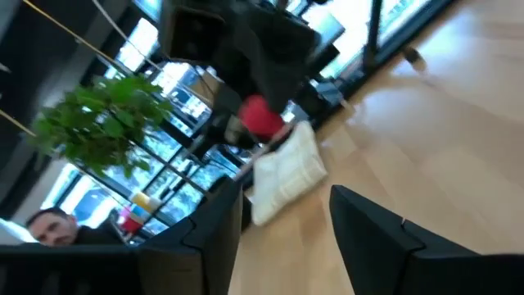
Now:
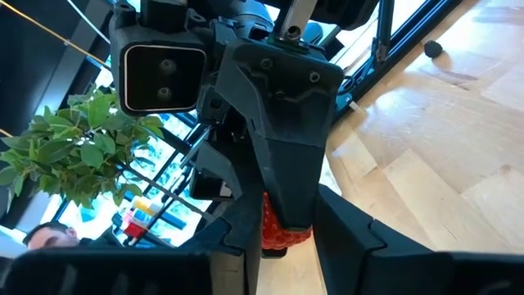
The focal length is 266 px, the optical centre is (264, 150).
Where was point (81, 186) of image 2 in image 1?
[99, 156]
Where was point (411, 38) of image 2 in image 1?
[396, 47]
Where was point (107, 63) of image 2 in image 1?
[116, 60]
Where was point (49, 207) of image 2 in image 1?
[47, 200]
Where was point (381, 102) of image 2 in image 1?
[367, 100]
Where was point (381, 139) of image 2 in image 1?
[364, 130]
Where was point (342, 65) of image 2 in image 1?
[337, 70]
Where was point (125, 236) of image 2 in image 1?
[121, 231]
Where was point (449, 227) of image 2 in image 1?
[407, 191]
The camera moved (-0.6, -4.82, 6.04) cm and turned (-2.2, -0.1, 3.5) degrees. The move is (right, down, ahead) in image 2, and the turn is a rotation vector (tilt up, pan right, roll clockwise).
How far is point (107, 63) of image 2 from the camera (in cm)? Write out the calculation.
In image 1: (116, 60)
Lens distortion: small
With the camera's turn undone = (116, 60) rotated by (2.2, 0.1, -3.5) degrees = (109, 58)
Parallax in y = 58 − 63 = -5 px, too small to triangulate
Depth ≈ 269.3 cm
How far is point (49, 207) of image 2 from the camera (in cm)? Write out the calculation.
In image 1: (47, 200)
Lens distortion: small
With the camera's turn undone = (47, 200) rotated by (2.2, 0.1, -3.5) degrees = (52, 202)
Parallax in y = 202 − 207 = -5 px, too small to triangulate
Depth ≈ 322.8 cm
